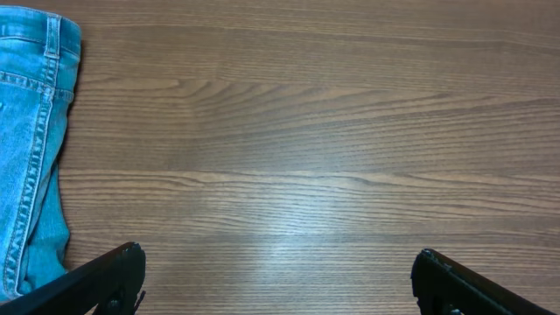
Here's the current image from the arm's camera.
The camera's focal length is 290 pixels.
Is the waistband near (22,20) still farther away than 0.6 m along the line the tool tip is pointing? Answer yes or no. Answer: No.
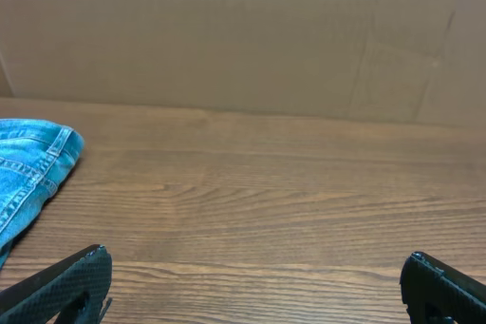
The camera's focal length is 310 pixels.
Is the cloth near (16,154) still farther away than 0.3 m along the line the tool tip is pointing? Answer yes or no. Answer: No.
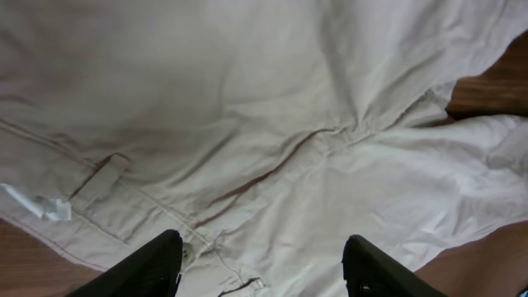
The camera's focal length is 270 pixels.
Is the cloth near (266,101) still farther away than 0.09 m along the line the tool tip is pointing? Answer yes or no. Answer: Yes.
